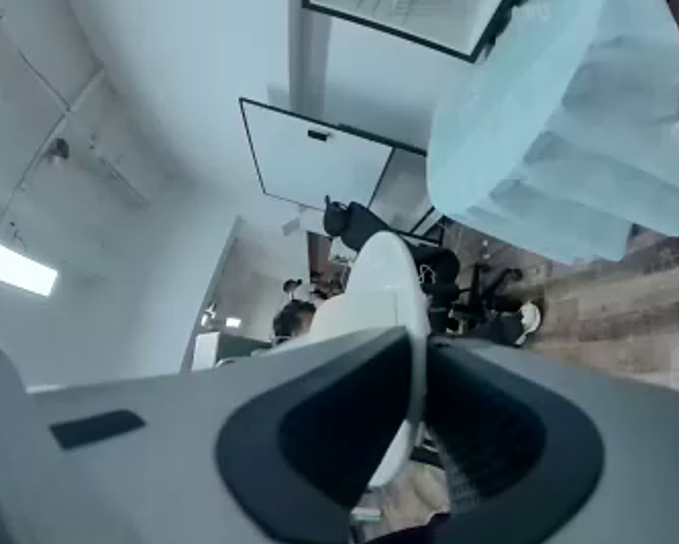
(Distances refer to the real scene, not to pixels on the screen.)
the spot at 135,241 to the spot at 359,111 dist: 2.78 m.
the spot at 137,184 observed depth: 2.82 m.
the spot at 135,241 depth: 3.12 m.
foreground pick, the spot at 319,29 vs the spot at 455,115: The spot at 455,115.
